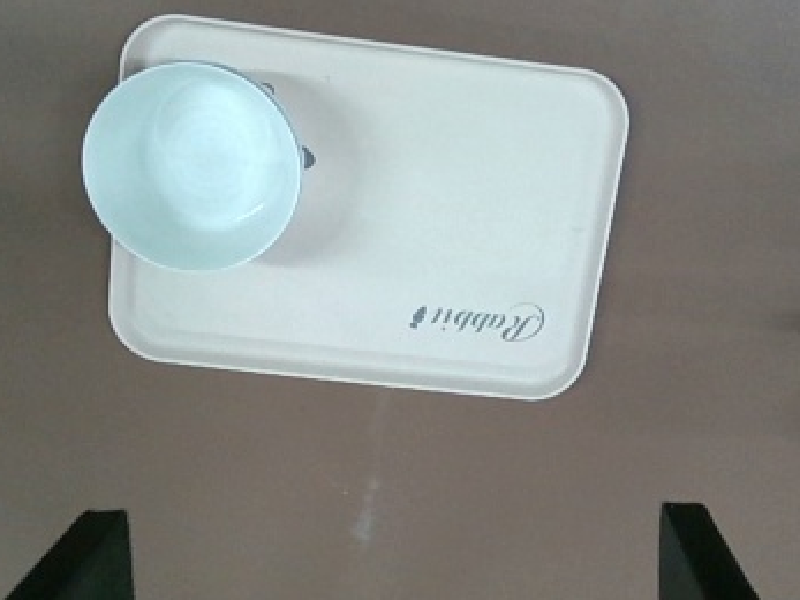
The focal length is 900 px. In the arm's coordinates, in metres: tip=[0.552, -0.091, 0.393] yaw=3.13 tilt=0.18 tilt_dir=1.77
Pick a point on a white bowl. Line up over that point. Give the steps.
White bowl: pixel (190, 153)
Where the gripper would land: (414, 115)
Offset right in the picture ~ -0.134 m
Offset up in the picture ~ -0.016 m
Picture right, in the arm's axes = (cos(yaw), sin(yaw)) = (cos(3.13), sin(3.13)) = (-1.000, 0.012)
Picture up, in the arm's axes = (-sin(yaw), cos(yaw)) = (-0.012, -1.000)
Move = offset right * picture right + offset up * picture up = -0.134 * (-1.000, 0.012) + (-0.016) * (-0.012, -1.000) = (0.134, 0.014) m
New position = tip + move = (0.552, -0.091) + (0.134, 0.014) = (0.686, -0.077) m
Length of the move = sqrt(0.134**2 + 0.014**2) = 0.135 m
Lined up before moving (within 0.02 m)? 0.135 >= 0.02, so no
